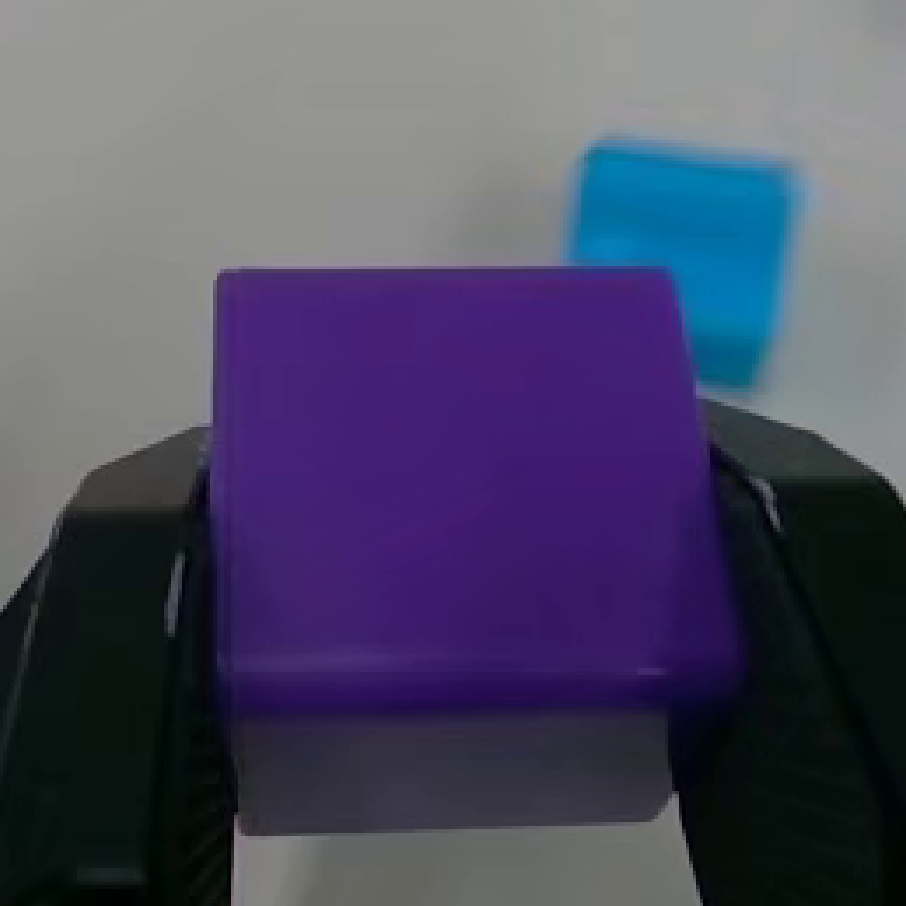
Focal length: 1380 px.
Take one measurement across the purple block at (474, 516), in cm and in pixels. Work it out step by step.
Real size ≈ 3.5 cm
Edge pixels: (467, 270), (485, 826)
Size in pixels = √((485 − 467)² + (826 − 270)²) = 556 px
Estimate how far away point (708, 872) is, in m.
0.08
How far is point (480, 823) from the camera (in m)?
0.09
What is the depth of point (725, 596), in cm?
7.5
